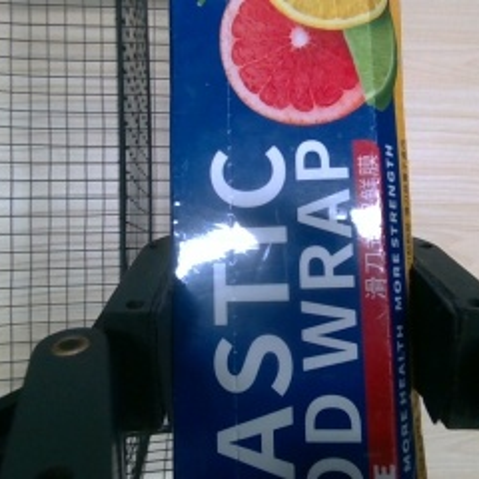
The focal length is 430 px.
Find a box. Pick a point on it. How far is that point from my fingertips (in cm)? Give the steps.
Where the fingertips would meet: at (282, 268), depth ≈ 11.4 cm
Box: at (286, 200), depth ≈ 8.3 cm
Ahead = object depth - fingertip depth = 8.3 - 11.4 = -3.1 cm
Right of the fingertips ≈ -0.2 cm
Down from the fingertips ≈ -1.5 cm
Total distance = sqrt(ahead^2 + right^2 + down^2) = sqrt((-3.1)^2 + (-0.2)^2 + (-1.5)^2) = 3.4 cm
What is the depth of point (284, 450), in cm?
7.8
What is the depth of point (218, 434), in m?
0.079
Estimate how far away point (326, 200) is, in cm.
8.3
